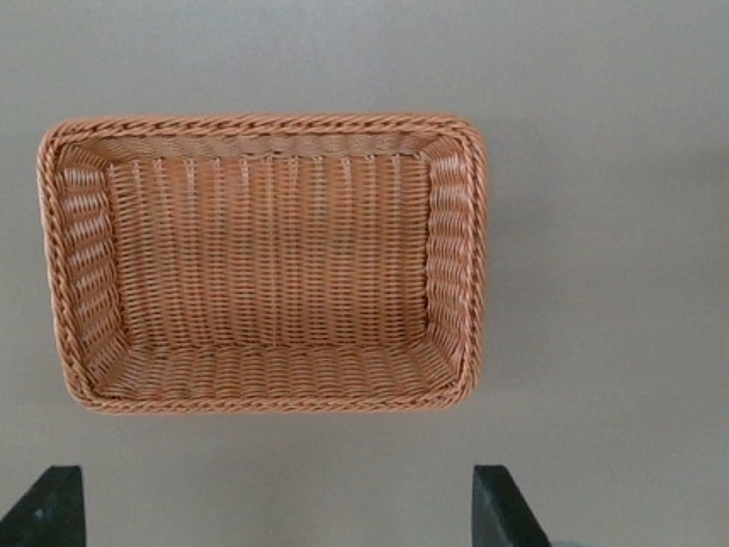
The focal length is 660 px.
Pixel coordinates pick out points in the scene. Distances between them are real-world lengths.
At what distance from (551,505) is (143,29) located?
57.6 centimetres

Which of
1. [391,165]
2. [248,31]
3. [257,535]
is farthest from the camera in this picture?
[257,535]

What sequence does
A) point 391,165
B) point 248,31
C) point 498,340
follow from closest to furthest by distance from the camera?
point 248,31 → point 391,165 → point 498,340

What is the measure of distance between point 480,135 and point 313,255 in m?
0.176

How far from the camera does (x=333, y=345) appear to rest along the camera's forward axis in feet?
1.984

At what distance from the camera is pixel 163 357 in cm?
58.7

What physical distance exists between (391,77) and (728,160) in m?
0.300

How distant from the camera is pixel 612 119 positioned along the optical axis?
56.2cm

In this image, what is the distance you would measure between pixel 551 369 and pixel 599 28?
30.2 centimetres

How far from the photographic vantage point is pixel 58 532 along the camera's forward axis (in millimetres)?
135

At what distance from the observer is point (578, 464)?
0.655 metres

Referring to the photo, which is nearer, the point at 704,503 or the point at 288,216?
the point at 288,216

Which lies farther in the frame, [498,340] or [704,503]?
[704,503]

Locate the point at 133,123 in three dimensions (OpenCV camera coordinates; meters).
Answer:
(-0.174, -0.113, 0.479)

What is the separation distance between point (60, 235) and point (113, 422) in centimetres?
20.1

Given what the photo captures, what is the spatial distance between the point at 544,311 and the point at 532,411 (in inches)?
3.91

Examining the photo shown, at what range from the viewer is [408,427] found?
2.071ft

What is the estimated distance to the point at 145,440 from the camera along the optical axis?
2.020 feet

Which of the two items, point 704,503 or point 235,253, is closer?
point 235,253

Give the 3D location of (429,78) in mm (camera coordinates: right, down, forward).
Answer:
(53, -161, 540)

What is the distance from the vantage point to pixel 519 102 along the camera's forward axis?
551 mm

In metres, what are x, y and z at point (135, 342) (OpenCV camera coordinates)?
(-0.208, 0.062, 0.588)

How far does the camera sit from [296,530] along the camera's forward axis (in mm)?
655
